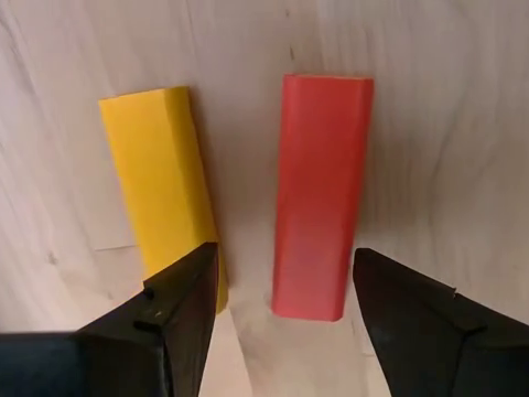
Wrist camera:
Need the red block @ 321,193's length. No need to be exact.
73 millimeters
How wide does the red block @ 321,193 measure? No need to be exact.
23 millimeters
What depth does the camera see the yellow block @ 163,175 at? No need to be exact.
106 millimeters
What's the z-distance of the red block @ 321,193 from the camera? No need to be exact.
100 millimeters
